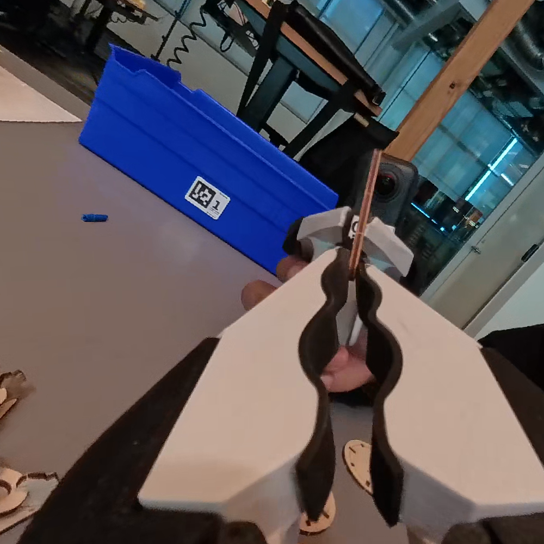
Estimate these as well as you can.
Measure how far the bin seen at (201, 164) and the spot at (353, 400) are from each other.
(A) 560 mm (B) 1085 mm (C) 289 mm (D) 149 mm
C
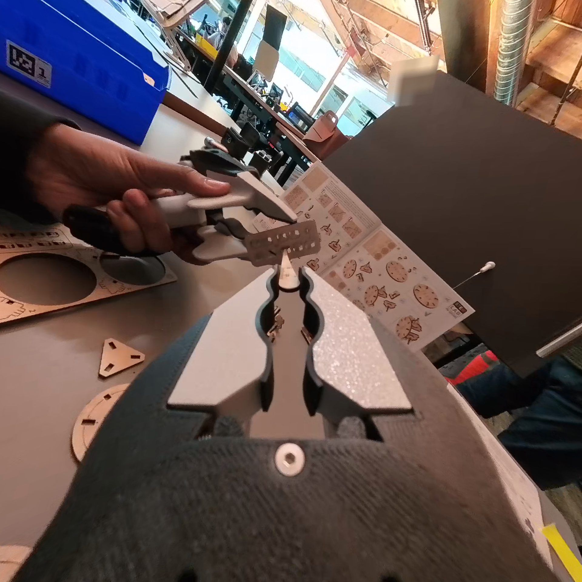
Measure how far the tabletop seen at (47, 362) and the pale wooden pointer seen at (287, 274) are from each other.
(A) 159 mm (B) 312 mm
A
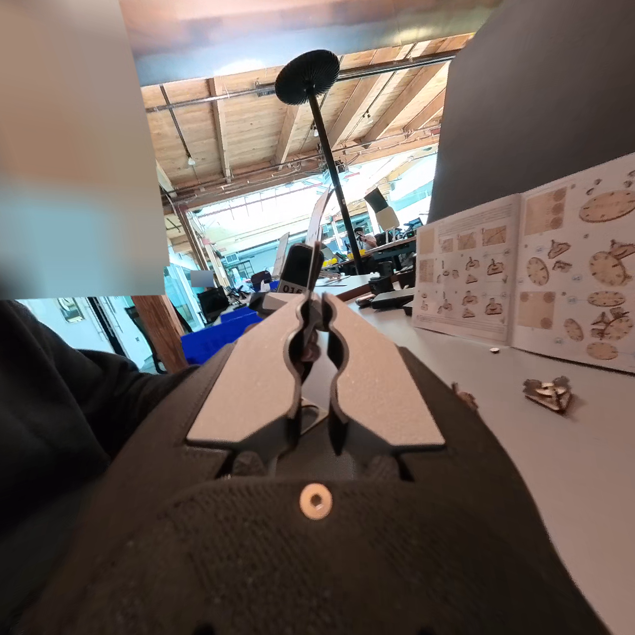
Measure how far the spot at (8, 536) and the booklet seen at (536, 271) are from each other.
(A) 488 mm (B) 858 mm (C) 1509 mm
A
